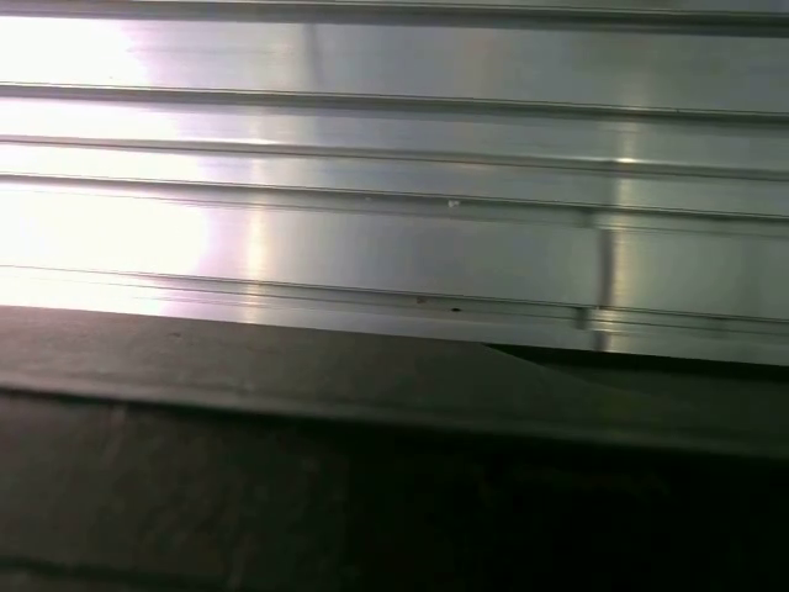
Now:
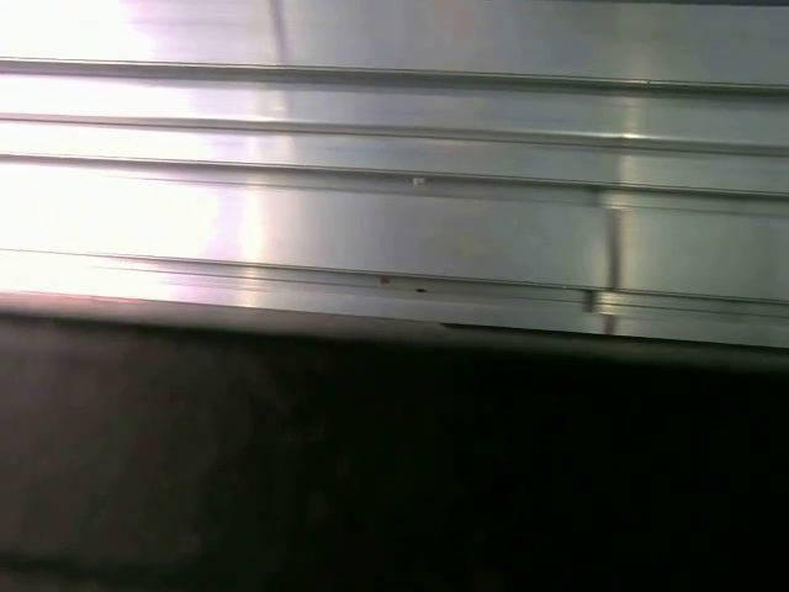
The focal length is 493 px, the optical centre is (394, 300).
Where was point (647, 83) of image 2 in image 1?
[646, 110]
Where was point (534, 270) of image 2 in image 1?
[535, 288]
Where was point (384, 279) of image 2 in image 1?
[391, 296]
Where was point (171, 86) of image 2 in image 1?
[183, 110]
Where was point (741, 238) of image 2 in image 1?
[728, 257]
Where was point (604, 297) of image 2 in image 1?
[597, 314]
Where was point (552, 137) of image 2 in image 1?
[552, 162]
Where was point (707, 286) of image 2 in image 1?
[696, 303]
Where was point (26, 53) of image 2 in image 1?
[39, 76]
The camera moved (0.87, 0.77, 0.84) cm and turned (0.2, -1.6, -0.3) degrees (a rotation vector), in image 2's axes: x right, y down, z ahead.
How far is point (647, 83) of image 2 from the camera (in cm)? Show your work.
Same point in image 1: (646, 110)
Lens distortion: small
With the camera's turn undone = (646, 110) rotated by (-0.2, 1.6, 0.3) degrees = (664, 111)
Disparity in y = 111 - 83 = 28 px
Pixels from centre = 111 - 300 = -189 px
Depth = (focal length * move down - pixels from centre * move ahead) / disparity = (493 * 0.77 - (-189) * 0.84) / 28 = (379.61 - (-158.76)) / 28 = 538.37 / 28 = 19.2 cm
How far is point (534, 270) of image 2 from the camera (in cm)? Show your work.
Same point in image 1: (535, 288)
Lens distortion: small
With the camera's turn undone = (535, 288) rotated by (-0.2, 1.6, 0.3) degrees = (550, 290)
Disparity in y = 290 - 270 = 20 px
Pixels from centre = 290 - 300 = -10 px
Depth = (focal length * move down - pixels from centre * move ahead) / disparity = (493 * 0.77 - (-10) * 0.84) / 20 = (379.61 - (-8.4)) / 20 = 388.01 / 20 = 19.4 cm
